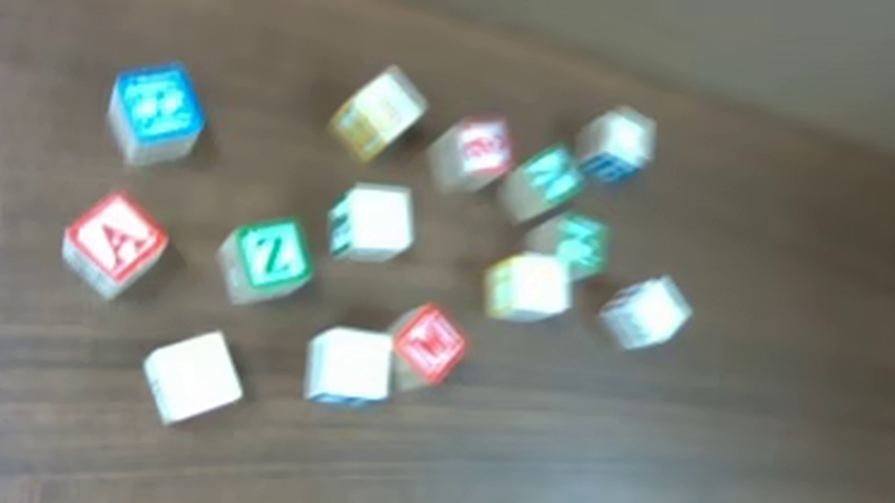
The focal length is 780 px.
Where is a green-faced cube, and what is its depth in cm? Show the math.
Position in the image: (263, 256)
Opposite edges: (222, 271), (306, 250)
Apparent span = √((306 − 222)² + (271 − 250)²) = 87 px
Physical span ≈ 4.0 cm
Depth = focal length × physical span / apparent span = 780 × 4.0 / 87 = 35.9 cm
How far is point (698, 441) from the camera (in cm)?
49.1
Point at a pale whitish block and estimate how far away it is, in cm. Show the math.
Position in the image: (188, 369)
Opposite edges: (153, 390), (233, 363)
Apparent span = √((233 − 153)² + (390 − 363)²) = 84 px
Physical span ≈ 3.4 cm
Depth = focal length × physical span / apparent span = 780 × 3.4 / 84 = 31.6 cm
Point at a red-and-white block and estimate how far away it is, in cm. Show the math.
Position in the image: (114, 239)
Opposite edges: (84, 215), (143, 274)
Apparent span = √((143 − 84)² + (274 − 215)²) = 83 px
Physical span ≈ 3.3 cm
Depth = focal length × physical span / apparent span = 780 × 3.3 / 83 = 31.0 cm
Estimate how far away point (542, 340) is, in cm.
45.0
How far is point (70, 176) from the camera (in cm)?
34.5
